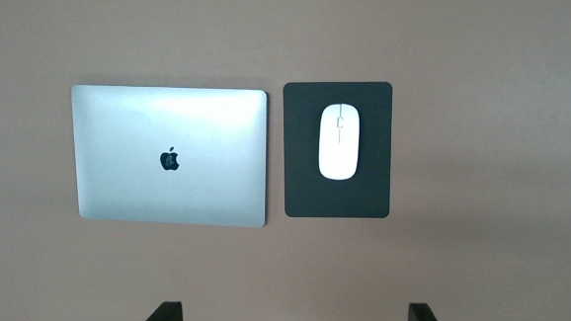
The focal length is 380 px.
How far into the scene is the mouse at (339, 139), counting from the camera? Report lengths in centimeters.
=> 56.7
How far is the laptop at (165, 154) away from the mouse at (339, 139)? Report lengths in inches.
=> 10.6
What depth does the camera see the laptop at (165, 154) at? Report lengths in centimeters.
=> 59.3
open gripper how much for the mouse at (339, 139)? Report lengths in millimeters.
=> 59
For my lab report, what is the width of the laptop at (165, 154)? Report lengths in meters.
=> 0.209
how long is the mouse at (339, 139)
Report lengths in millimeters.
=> 114
